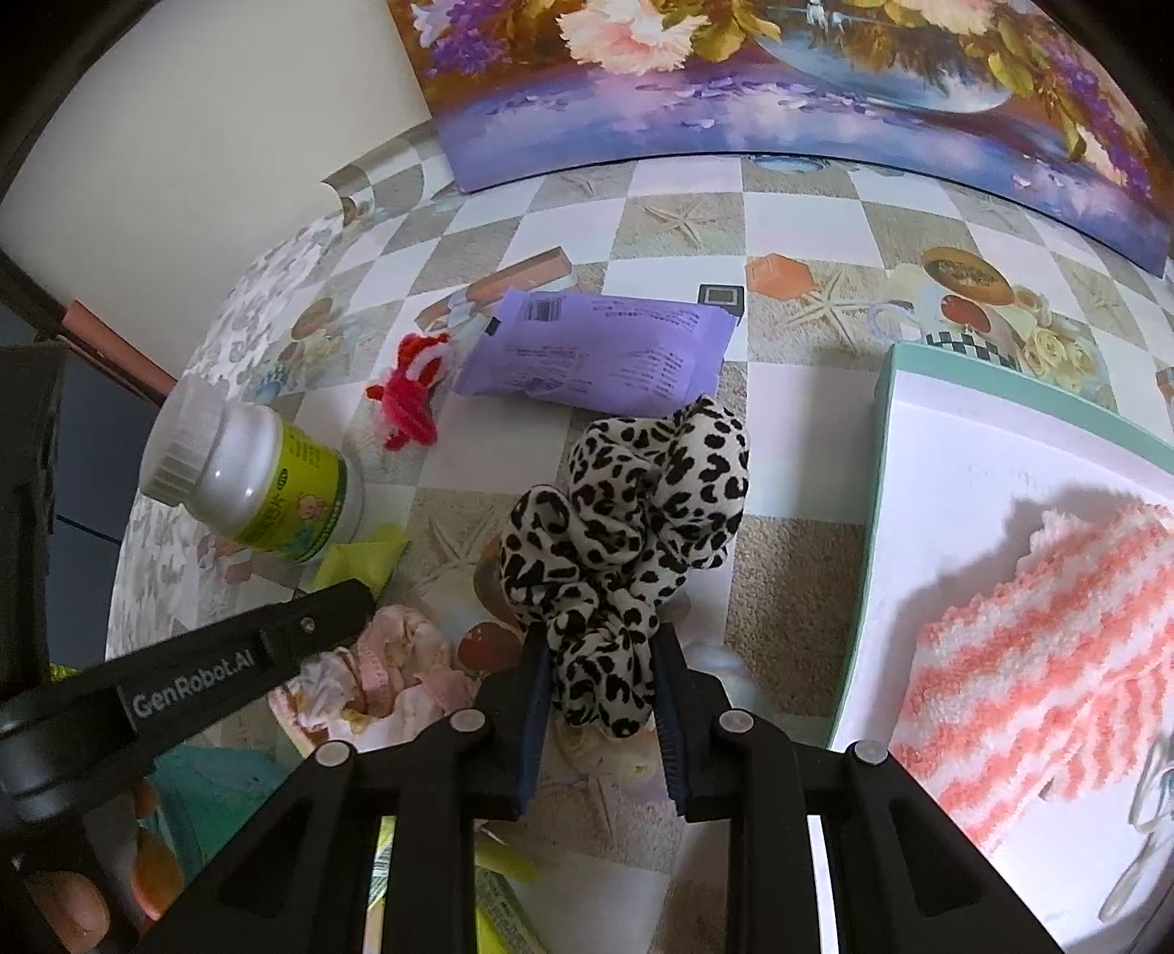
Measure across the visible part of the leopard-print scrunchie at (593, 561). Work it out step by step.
Real size ≈ 7.3 cm
Opposite edges: (554, 667), (678, 411)
Size in pixels = √((678 - 554)² + (667 - 411)²) = 284 px
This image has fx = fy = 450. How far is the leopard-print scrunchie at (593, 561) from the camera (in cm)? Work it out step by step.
Distance = focal length × real size / size in pixels = 450 × 7.3 / 284 = 11.6 cm
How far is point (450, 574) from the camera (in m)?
0.17
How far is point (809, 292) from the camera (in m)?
0.16
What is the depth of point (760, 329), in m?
0.16
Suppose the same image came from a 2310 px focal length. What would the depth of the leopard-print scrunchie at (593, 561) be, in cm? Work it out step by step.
Distance = focal length × real size / size in pixels = 2310 × 7.3 / 284 = 59.4 cm
